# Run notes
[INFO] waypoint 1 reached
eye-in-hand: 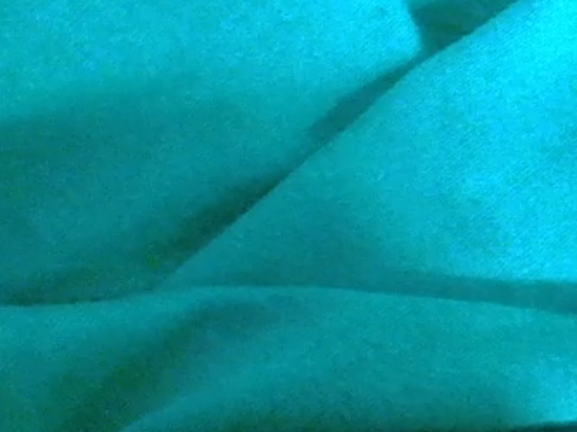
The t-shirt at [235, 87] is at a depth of 10.5 centimeters.
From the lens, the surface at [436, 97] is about 11.2 centimeters away.
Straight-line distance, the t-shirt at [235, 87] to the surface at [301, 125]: 1.2 centimeters.
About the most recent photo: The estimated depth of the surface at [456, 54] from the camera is 11.7 centimeters.
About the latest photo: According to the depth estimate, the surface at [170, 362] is 8.7 centimeters from the camera.
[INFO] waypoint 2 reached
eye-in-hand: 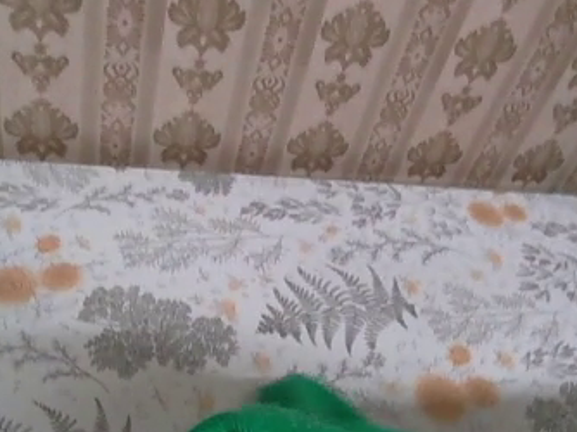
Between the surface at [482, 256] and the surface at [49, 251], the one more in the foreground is the surface at [49, 251].
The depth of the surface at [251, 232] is 64.9 centimeters.
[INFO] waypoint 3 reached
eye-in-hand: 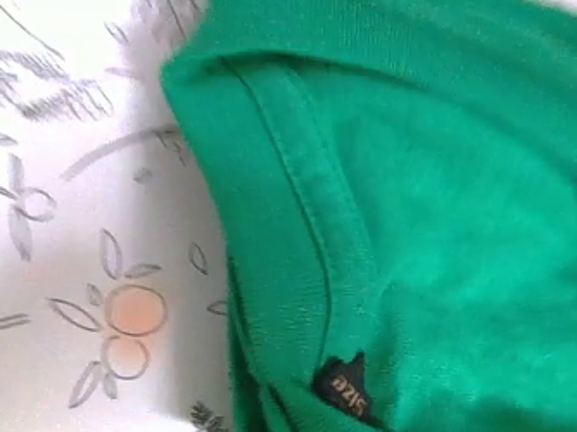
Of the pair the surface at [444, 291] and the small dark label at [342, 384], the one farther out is the surface at [444, 291].
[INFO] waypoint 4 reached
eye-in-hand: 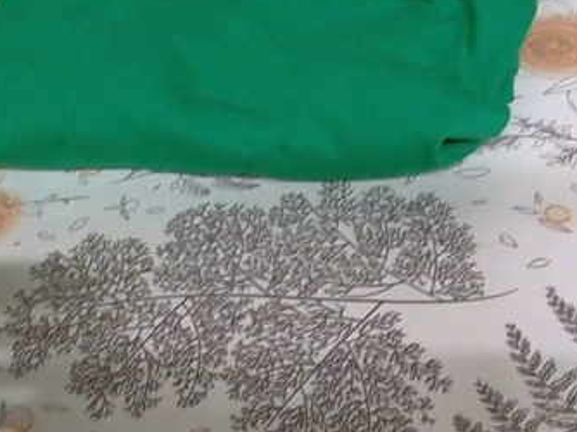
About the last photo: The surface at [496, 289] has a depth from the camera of 20.2 centimeters.
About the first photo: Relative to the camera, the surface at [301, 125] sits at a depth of 10.8 centimeters.
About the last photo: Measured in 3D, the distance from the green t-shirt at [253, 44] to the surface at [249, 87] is 2.1 centimeters.
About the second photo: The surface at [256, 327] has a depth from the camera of 56.9 centimeters.
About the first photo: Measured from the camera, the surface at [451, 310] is 9.7 centimeters away.
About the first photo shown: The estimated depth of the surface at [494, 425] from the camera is 8.7 centimeters.
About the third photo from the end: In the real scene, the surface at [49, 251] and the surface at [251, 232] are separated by 18.7 centimeters, point to point.
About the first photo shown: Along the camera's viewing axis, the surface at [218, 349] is 8.8 centimeters out.
